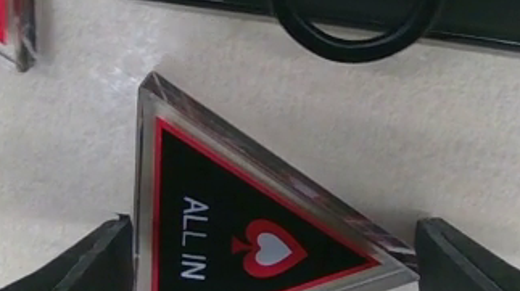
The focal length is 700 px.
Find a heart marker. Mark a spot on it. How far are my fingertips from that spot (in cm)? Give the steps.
Where the fingertips would meet: pixel (276, 232), depth: about 14.6 cm
Heart marker: pixel (258, 251), depth: about 14.7 cm
Forward = object depth - fingertip depth = 14.7 - 14.6 = 0.1 cm
Right of the fingertips: about -0.4 cm
Down from the fingertips: about 0.4 cm
Straight-line distance = sqrt(forward^2 + right^2 + down^2) = sqrt(0.1^2 + (-0.4)^2 + 0.4^2) = 0.6 cm
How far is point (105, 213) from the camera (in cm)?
15.9
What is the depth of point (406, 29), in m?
0.11
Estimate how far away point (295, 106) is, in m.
0.15
